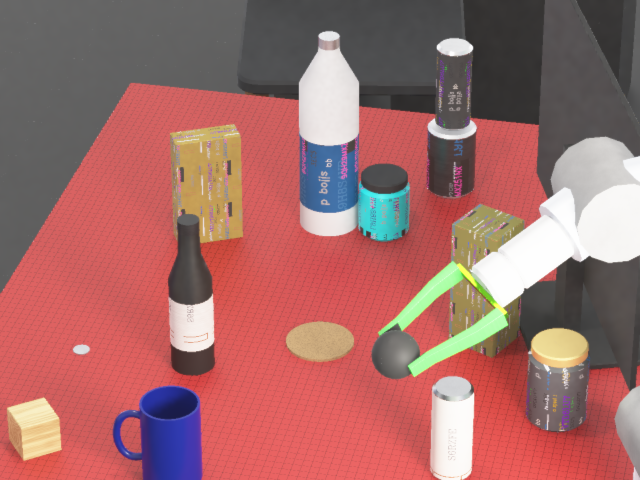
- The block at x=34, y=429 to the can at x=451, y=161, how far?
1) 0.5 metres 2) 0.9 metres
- 2)
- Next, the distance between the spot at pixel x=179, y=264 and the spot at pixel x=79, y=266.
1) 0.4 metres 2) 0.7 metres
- 1)
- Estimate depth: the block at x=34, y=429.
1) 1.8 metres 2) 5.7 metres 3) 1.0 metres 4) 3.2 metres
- 4)
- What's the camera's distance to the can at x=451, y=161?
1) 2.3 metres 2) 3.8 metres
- 2)
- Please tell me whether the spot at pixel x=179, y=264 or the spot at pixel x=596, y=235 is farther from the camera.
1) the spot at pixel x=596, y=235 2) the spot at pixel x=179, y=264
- 2)
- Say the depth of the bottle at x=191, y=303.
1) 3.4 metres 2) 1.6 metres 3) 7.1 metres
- 1)
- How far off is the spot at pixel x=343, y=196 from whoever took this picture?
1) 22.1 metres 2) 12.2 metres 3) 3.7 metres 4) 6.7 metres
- 3)
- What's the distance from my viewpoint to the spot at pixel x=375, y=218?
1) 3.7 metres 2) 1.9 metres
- 1)
